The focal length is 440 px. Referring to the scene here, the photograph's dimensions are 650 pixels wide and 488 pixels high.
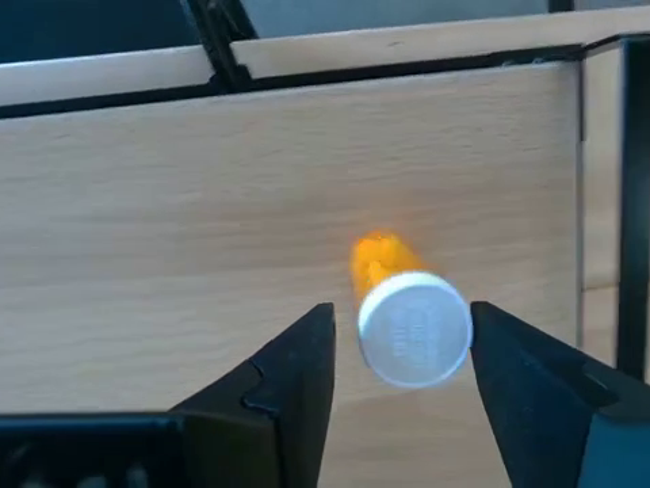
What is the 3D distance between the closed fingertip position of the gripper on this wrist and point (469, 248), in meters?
0.062

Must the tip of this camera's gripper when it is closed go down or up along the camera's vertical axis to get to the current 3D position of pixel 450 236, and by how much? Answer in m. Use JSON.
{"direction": "up", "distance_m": 0.021}

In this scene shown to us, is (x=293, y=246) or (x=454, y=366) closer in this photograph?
(x=454, y=366)

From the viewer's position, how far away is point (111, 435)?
36 millimetres

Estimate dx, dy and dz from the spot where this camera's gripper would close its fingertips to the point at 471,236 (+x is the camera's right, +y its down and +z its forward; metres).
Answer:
(0.033, -0.021, 0.049)

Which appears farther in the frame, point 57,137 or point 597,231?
point 597,231

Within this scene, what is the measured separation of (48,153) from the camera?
5.88 inches

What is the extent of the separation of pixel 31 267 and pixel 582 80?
0.656ft

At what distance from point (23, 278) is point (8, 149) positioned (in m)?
0.043

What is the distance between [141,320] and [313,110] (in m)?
0.096

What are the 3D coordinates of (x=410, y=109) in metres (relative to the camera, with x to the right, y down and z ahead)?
(0.029, -0.046, 0.147)

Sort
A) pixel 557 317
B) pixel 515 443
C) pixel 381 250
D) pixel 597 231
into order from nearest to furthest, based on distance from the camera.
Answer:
pixel 515 443 < pixel 381 250 < pixel 557 317 < pixel 597 231

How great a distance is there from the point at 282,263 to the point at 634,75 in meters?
0.123

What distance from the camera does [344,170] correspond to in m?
0.152

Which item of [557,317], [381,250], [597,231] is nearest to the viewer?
[381,250]

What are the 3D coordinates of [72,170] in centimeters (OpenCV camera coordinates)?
(-8.1, -2.4, 15.1)

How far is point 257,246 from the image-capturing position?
15.8 centimetres

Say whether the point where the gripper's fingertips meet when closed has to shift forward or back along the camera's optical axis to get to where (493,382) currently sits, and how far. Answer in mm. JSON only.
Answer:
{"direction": "back", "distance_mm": 19}

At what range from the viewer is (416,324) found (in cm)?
9.7

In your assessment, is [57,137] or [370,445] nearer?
[57,137]

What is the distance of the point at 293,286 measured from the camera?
6.34 inches

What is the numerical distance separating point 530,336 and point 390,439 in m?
0.113

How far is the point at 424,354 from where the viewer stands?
9.8 cm

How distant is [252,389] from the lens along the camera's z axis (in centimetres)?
6.5

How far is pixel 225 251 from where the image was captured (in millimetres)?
158

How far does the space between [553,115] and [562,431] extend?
0.119 meters

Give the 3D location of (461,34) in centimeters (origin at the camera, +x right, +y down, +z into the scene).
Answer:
(8.8, -13.5, 27.6)
